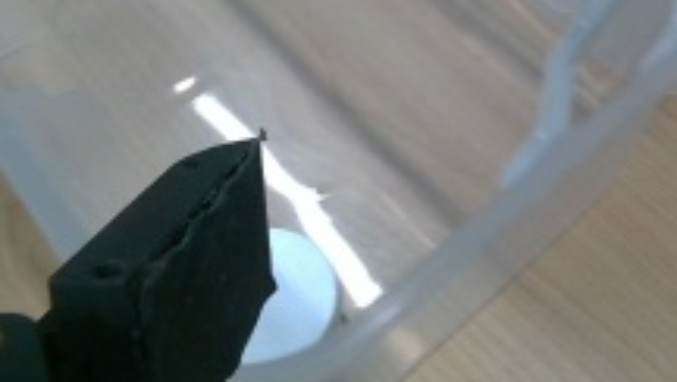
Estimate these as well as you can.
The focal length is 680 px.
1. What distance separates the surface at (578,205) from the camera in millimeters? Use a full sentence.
The surface at (578,205) lies at roughly 257 millimetres from the camera.
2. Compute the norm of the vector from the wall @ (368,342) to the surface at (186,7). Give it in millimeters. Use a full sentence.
The straight-line distance between the wall @ (368,342) and the surface at (186,7) is 222 millimetres.
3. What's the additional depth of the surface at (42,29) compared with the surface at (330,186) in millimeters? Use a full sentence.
In this image, the surface at (42,29) is behind the surface at (330,186) by roughly 49 millimetres.
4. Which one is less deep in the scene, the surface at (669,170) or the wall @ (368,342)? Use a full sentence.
Between the surface at (669,170) and the wall @ (368,342), the one closer to the camera is the wall @ (368,342).
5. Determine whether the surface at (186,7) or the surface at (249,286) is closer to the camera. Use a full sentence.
Looking at the surface at (186,7) and the surface at (249,286), the camera sits closer to the surface at (249,286).
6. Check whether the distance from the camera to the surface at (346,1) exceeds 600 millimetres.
no
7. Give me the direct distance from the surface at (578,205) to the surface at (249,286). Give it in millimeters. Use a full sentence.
The surface at (578,205) and the surface at (249,286) are 192 millimetres apart.
